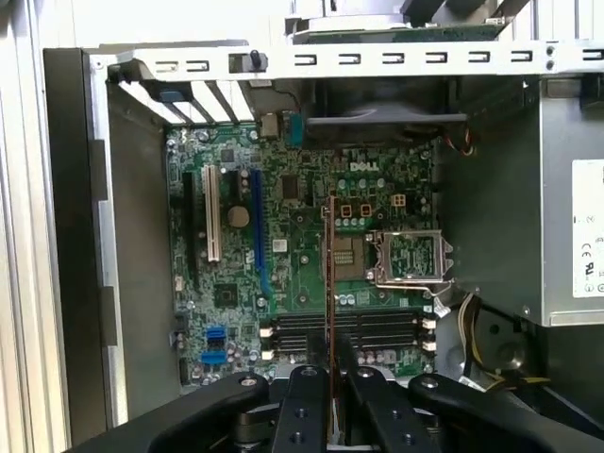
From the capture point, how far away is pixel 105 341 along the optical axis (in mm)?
195

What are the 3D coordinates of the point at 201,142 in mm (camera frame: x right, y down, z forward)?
(-93, -80, 342)

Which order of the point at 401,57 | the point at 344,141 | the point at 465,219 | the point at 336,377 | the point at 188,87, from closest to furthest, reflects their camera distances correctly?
the point at 336,377
the point at 401,57
the point at 188,87
the point at 344,141
the point at 465,219

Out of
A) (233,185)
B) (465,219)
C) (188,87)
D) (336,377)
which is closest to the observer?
(336,377)

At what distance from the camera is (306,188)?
34.6cm

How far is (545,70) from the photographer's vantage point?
0.19 m

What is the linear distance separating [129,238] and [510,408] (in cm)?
25.3

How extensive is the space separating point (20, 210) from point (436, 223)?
393 mm

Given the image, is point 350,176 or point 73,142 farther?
point 350,176

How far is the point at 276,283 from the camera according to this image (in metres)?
0.35

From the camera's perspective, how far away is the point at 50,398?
35.8 centimetres

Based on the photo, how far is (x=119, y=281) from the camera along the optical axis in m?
0.20

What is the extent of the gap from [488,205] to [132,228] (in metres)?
0.26

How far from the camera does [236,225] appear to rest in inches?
13.43

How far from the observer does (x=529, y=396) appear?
0.30 metres

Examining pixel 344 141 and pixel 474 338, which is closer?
pixel 344 141

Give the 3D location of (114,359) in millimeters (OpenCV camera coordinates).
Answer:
(-101, 69, 198)

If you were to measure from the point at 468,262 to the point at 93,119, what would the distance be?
0.28 meters

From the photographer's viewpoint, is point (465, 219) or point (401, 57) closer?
point (401, 57)

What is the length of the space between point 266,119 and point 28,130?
0.750 feet

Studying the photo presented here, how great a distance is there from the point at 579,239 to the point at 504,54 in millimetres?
111

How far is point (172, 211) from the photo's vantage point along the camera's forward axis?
1.130 ft

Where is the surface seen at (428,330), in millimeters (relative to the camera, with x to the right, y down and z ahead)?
(117, 93, 345)
